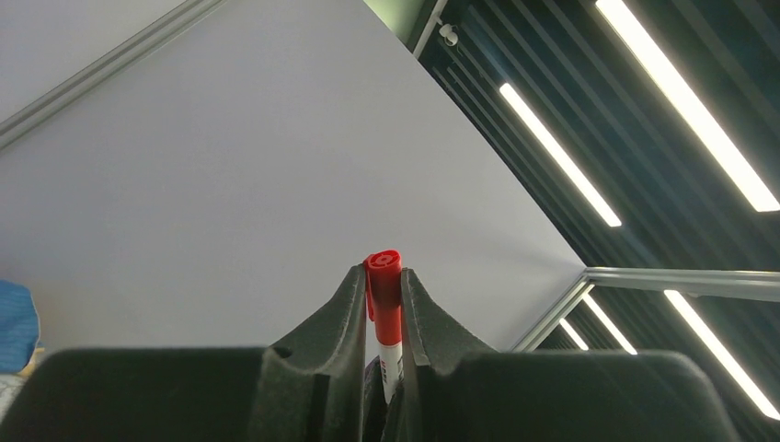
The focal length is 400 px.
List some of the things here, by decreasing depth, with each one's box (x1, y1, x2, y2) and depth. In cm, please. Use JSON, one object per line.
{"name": "ceiling light", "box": [664, 290, 780, 420], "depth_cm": 264.5}
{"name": "ceiling light", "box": [499, 83, 622, 227], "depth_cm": 255.2}
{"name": "white security camera", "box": [439, 24, 458, 47], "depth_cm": 250.7}
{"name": "ceiling light", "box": [596, 0, 780, 212], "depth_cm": 161.5}

